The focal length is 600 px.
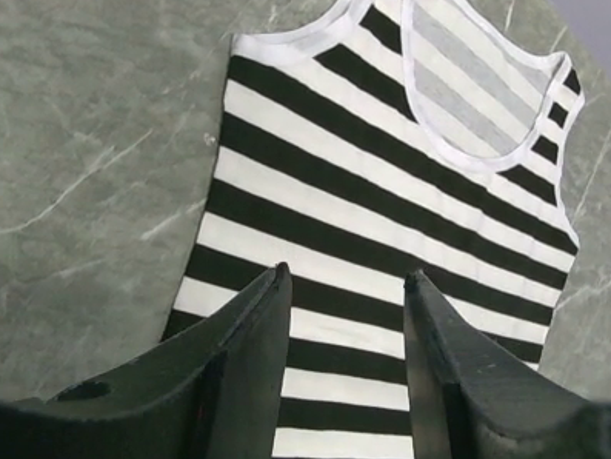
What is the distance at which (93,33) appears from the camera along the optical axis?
1.005 ft

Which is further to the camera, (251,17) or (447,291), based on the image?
(447,291)

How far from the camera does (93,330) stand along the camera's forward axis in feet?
1.050

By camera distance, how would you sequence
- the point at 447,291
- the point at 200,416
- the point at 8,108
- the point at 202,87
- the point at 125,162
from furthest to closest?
the point at 447,291
the point at 202,87
the point at 125,162
the point at 8,108
the point at 200,416

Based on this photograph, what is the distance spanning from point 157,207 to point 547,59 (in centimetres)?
40.4

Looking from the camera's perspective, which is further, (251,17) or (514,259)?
(514,259)

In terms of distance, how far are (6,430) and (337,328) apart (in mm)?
380

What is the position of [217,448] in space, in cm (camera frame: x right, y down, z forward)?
(-1.2, 3.0, 8.6)

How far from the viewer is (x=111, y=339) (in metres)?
0.326

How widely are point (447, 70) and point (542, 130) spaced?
146 millimetres

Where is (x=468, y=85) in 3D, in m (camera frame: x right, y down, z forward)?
(0.134, -0.119, 0.482)

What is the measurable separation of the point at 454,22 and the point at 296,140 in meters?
0.184

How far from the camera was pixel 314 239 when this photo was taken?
1.312 feet

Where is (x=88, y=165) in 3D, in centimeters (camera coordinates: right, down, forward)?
(-10.7, -3.2, 31.1)

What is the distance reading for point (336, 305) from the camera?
416 millimetres

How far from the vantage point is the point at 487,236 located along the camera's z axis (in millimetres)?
512

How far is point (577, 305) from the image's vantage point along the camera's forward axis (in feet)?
2.033

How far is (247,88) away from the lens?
36.0cm

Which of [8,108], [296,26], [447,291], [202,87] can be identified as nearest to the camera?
[8,108]

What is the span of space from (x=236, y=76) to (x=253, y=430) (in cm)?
27.5

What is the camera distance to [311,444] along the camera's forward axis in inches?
16.25

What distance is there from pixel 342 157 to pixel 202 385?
33.4 cm

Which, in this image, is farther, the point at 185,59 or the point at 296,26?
the point at 296,26
